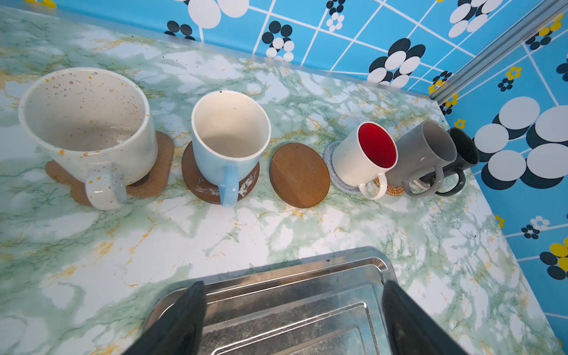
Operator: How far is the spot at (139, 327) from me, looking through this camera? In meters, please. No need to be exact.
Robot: 0.24 meters
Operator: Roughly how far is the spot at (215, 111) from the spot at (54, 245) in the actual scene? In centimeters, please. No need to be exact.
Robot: 21 centimeters
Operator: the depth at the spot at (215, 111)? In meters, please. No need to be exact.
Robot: 0.25 meters
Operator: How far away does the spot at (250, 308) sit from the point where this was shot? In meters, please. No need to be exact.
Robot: 0.28 meters
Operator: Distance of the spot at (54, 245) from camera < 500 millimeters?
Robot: yep
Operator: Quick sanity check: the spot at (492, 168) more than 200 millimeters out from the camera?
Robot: yep
